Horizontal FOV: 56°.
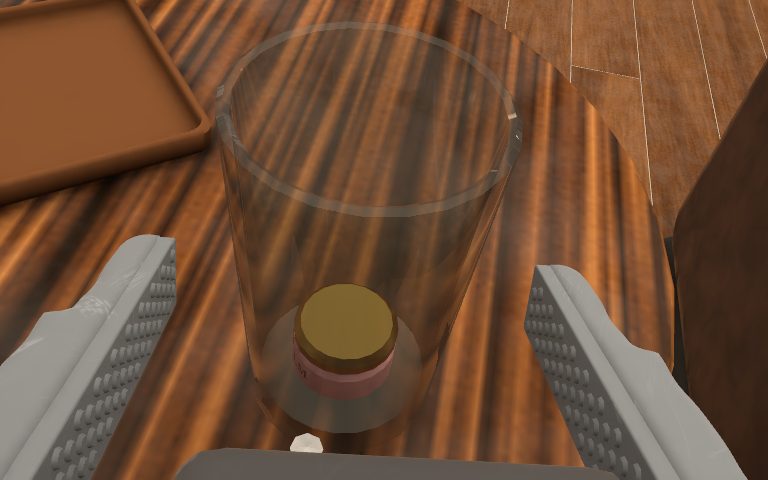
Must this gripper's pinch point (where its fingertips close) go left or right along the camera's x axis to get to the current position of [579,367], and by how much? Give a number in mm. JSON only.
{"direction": "right", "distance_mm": 42}

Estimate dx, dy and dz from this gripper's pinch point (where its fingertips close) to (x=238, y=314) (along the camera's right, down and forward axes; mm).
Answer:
(-44, 16, 85)

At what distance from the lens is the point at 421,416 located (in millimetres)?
234

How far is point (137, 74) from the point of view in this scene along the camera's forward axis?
1.082 feet

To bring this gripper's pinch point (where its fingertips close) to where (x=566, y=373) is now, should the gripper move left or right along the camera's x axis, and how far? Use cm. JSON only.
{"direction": "right", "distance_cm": 4.1}

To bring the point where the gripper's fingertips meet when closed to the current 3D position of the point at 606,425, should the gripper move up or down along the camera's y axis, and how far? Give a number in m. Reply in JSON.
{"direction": "down", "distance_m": 0.020}

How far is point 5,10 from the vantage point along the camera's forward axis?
1.112ft

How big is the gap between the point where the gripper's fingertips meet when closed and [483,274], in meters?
0.118

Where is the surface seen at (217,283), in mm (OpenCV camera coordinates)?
(-60, 16, 261)

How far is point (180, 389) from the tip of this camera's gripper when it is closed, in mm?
94

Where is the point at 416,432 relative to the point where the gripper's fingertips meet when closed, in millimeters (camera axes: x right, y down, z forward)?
(17, 51, 62)

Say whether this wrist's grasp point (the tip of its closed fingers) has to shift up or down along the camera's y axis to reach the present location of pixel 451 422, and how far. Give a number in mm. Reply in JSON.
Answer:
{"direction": "down", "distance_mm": 49}

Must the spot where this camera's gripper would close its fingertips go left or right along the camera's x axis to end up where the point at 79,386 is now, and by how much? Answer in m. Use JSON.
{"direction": "left", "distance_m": 0.038}

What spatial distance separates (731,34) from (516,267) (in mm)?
1638

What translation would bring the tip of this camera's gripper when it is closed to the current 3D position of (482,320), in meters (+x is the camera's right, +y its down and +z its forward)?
(0.042, 0.019, 0.094)

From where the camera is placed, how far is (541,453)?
23.0cm

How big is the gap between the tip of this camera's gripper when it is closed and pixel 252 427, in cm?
8.2

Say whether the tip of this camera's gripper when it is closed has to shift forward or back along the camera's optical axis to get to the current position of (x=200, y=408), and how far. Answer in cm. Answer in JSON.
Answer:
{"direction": "forward", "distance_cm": 6.0}

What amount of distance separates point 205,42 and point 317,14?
0.208ft

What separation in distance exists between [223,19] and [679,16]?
5.177 feet
